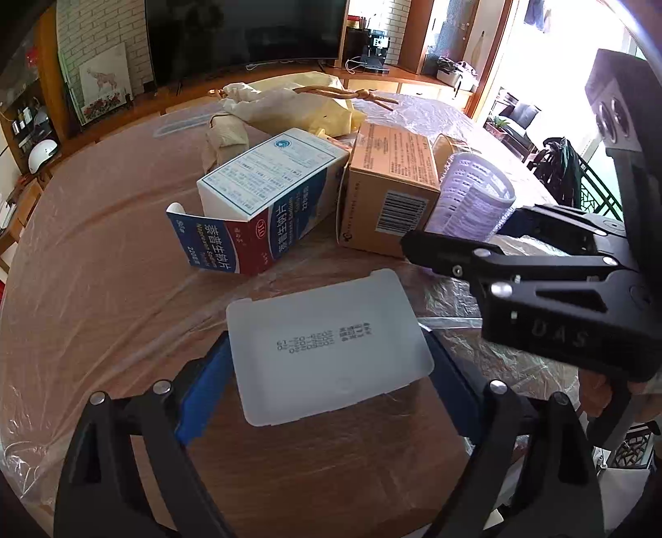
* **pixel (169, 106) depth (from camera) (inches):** 38.9
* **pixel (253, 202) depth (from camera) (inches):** 4.1
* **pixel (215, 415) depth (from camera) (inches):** 3.7
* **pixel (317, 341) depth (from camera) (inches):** 3.8
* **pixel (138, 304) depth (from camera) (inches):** 4.6
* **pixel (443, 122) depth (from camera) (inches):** 11.6
